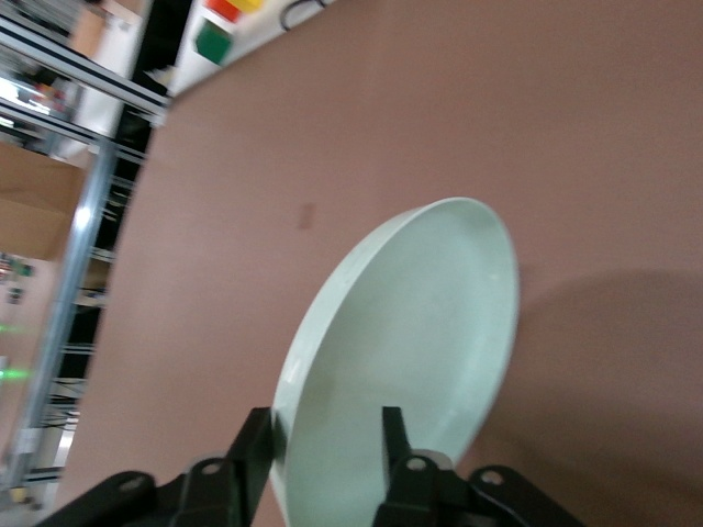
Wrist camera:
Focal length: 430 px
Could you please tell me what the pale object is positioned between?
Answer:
The two black gripper fingers
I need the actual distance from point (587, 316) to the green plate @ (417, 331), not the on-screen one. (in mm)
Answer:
~102 mm.
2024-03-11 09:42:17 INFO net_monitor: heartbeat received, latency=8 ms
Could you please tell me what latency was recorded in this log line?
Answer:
8 ms
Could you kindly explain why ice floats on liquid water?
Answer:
Ice floats because it is less dense than liquid water.
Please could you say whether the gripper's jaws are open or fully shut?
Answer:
The jaws are open, with a gap between the two fingers.
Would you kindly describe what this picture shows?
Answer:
A black robot gripper is at a pale green dish above a brownish-pink surface, with metal framing, cardboard and a few colourful blocks in the background.
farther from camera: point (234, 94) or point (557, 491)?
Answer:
Point (234, 94).
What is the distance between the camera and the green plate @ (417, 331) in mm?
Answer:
~220 mm.
